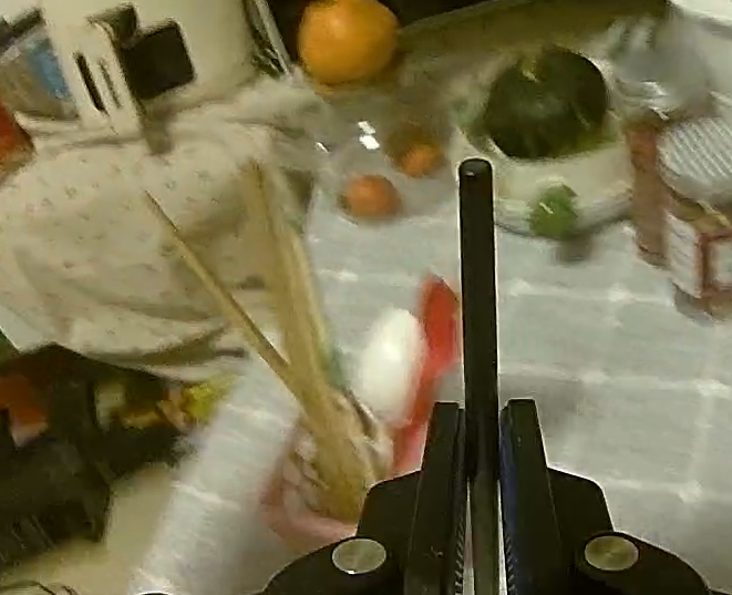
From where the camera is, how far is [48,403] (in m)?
0.894

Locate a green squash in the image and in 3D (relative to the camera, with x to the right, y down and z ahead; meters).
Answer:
[547,108], at (0.130, -0.137, 0.469)

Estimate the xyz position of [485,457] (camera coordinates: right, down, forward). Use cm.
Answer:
(2.1, 2.8, 11.8)

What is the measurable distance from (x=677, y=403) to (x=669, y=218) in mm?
110

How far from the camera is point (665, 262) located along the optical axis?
17.09 inches

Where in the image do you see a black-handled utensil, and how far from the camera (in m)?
[476,289], 0.130 m

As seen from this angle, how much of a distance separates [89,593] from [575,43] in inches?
34.89

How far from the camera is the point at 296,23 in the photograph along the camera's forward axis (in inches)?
22.79

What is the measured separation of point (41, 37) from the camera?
0.718m

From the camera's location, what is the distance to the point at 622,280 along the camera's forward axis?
447mm

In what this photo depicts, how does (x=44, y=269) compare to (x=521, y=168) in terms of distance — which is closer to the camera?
(x=521, y=168)

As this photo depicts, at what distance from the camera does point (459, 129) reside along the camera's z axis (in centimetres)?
55.5

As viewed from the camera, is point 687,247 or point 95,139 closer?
point 687,247

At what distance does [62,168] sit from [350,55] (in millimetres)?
405

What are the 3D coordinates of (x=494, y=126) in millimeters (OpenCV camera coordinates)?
(95, -129, 498)

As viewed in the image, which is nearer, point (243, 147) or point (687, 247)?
point (687, 247)

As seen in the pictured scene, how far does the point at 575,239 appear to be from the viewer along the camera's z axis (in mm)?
494

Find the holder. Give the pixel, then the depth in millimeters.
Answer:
(332, 478), 335 millimeters

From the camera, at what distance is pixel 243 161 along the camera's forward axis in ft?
2.180

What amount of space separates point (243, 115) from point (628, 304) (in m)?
0.430
